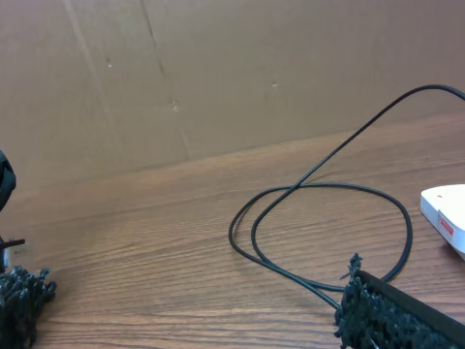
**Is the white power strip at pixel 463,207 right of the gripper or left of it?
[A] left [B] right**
B

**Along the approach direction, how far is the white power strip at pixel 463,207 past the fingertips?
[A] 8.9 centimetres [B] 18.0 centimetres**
B

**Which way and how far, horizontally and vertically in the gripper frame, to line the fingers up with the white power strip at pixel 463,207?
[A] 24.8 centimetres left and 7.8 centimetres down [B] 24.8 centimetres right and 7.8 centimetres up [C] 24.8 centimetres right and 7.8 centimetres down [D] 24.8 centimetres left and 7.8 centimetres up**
C

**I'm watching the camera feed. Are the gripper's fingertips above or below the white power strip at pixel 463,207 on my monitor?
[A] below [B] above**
A

